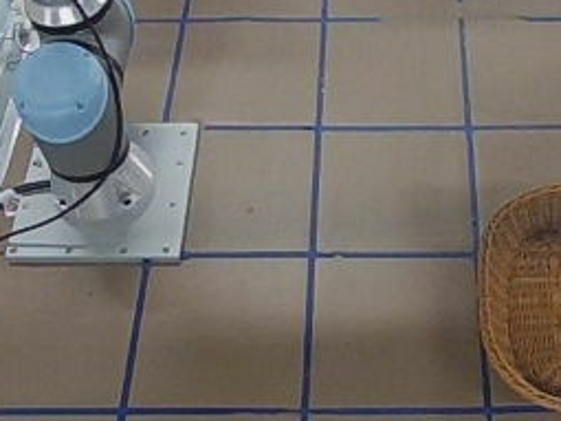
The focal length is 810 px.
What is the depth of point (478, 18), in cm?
142.0
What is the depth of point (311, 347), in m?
1.111
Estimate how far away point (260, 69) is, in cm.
136.3
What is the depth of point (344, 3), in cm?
144.3
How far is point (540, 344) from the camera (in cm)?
109.1
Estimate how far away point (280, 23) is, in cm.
141.6
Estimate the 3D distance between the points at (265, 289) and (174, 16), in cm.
59.6
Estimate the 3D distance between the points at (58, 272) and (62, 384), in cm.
17.9
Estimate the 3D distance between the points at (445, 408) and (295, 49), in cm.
69.7
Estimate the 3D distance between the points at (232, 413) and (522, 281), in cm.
44.0
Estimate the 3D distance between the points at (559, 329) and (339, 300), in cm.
30.8
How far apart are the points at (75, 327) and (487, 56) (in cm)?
79.7
